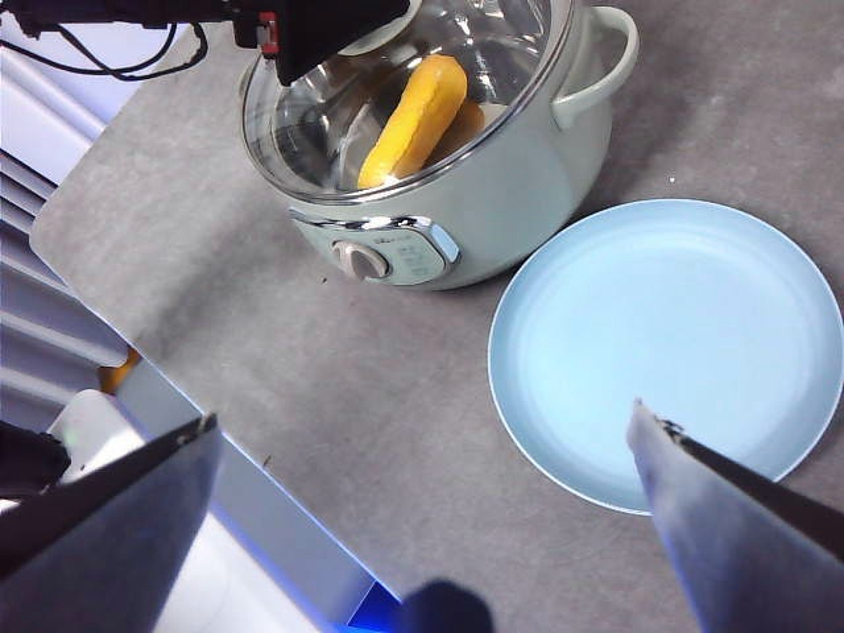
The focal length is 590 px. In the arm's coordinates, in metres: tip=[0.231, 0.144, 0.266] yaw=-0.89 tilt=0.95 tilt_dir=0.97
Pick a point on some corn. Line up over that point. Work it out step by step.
Corn: at (416, 112)
Going straight down, the gripper lands at: (592, 572)
Error right in the picture ≈ -0.076 m
Error up in the picture ≈ 0.301 m
Picture right, in the arm's axes = (cos(yaw), sin(yaw)) = (cos(-0.89), sin(-0.89)) = (0.629, -0.777)
Picture up, in the arm's axes = (-sin(yaw), cos(yaw)) = (0.777, 0.629)
Move = error right × picture right + error up × picture up = -0.076 × (0.629, -0.777) + 0.301 × (0.777, 0.629) = (0.186, 0.248) m
New position = tip + move = (0.231, 0.144) + (0.186, 0.248) = (0.417, 0.392) m
Distance to move = √(0.186² + 0.248²) = 0.310 m
Already lined up (within 0.02 m)? 0.310 ≥ 0.02, so no
